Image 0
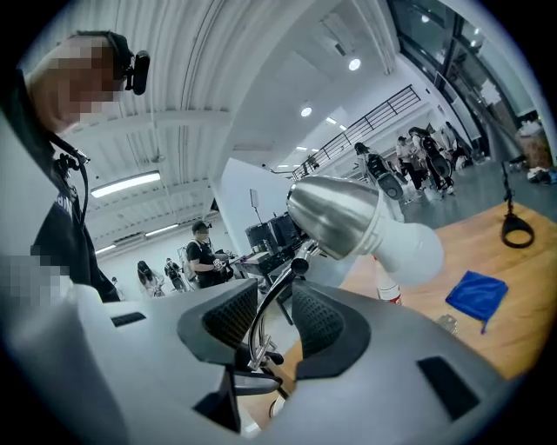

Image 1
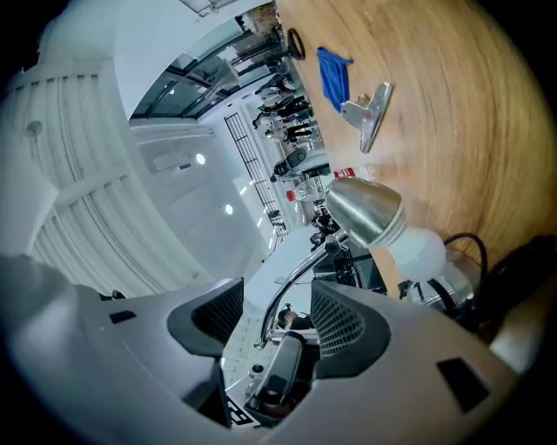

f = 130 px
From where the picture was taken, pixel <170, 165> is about 3.84 metres away.
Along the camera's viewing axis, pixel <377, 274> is 1.41 metres out.
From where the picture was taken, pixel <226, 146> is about 5.89 metres away.
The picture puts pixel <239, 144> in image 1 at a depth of 5.80 metres.
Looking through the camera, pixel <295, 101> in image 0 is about 4.10 metres away.
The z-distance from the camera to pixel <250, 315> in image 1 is 2.71 metres.
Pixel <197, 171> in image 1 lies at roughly 5.17 metres from the camera.
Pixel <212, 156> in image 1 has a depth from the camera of 6.00 metres.
